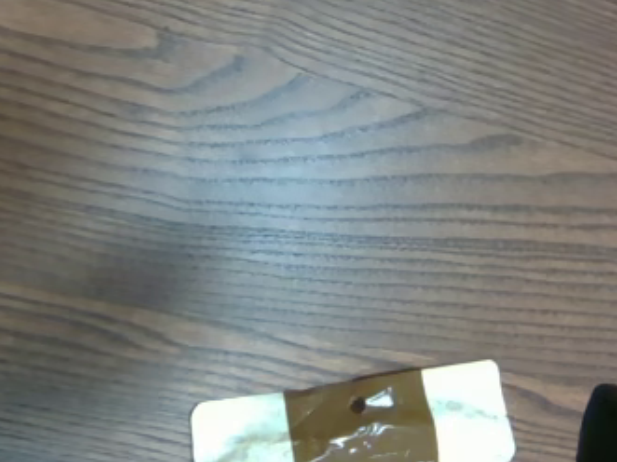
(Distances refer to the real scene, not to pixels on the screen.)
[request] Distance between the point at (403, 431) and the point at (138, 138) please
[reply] My estimate is 18.5 centimeters.
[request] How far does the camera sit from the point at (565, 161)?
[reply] Its depth is about 32.7 centimeters.
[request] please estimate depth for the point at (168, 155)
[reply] Estimated at 26.6 centimeters.
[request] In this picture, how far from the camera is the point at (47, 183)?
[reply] Roughly 25.1 centimeters from the viewpoint.
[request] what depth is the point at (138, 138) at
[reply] Somewhere near 26.1 centimeters.
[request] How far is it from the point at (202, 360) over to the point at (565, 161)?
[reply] It comes to 21.2 centimeters.
